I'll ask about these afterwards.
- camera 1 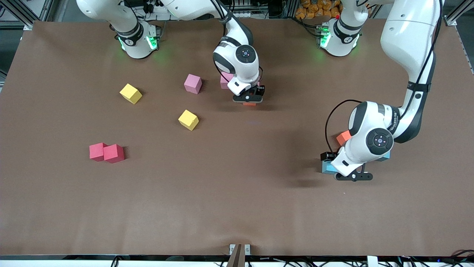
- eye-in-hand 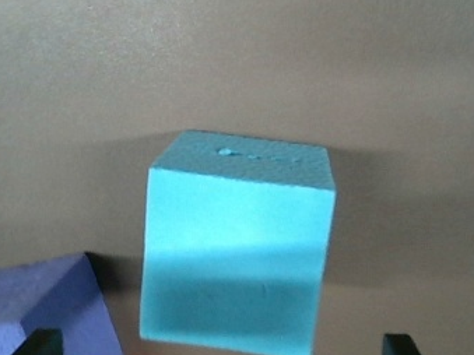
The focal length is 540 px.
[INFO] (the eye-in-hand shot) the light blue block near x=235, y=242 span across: 6 cm
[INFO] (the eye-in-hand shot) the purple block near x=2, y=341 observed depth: 19 cm
